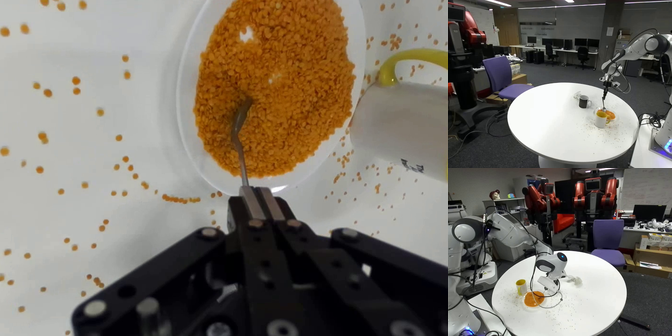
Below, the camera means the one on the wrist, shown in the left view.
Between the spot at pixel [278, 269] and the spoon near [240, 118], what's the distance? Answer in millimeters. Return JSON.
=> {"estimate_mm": 173}
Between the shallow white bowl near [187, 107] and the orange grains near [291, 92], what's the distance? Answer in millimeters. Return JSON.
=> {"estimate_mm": 98}
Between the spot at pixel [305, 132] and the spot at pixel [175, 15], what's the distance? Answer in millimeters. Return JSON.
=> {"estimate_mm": 150}
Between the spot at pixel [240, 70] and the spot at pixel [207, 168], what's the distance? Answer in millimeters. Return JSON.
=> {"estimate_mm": 76}
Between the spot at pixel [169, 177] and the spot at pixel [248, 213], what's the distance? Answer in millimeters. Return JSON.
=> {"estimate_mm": 121}
